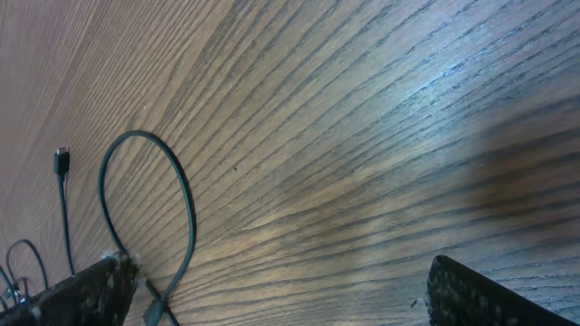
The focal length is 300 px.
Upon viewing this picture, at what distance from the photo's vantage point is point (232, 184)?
185 mm

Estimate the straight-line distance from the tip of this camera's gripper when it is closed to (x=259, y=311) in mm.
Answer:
114

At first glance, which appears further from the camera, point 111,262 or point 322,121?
point 322,121

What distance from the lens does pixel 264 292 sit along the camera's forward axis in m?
0.184

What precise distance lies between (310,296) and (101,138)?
0.764 ft

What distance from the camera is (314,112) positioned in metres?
0.147

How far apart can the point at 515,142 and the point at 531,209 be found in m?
0.025

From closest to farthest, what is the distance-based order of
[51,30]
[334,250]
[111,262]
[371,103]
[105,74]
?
[111,262], [371,103], [334,250], [105,74], [51,30]

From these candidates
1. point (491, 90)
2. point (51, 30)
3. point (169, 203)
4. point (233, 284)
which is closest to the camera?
point (491, 90)

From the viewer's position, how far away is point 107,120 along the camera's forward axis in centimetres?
25.8

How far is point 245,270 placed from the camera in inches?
7.49

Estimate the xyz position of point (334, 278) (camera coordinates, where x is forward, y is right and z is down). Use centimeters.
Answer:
(15.4, 2.5, 6.1)

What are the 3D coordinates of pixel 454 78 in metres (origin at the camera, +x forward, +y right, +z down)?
(0.112, 0.064, -0.032)

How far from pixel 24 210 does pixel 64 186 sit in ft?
0.540

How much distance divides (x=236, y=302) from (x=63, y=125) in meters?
0.266

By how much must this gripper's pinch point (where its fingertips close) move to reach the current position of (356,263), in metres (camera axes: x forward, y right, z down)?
(0.052, 0.035, 0.016)

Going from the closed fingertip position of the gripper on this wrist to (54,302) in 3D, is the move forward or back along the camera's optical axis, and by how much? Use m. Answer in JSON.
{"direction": "back", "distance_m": 0.032}

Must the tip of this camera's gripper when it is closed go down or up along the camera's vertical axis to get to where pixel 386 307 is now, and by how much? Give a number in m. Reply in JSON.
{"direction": "down", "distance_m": 0.036}

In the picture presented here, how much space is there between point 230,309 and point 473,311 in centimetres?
17.0

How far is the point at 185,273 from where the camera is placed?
0.227 meters

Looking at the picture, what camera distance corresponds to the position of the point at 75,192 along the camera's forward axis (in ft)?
1.040

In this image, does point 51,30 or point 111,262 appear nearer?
point 111,262

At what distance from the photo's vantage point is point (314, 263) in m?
0.160

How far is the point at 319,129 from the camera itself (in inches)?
5.77

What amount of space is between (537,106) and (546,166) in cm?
2.1

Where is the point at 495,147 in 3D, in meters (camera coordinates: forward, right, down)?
(0.108, 0.077, -0.005)

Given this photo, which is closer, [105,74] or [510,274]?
[510,274]
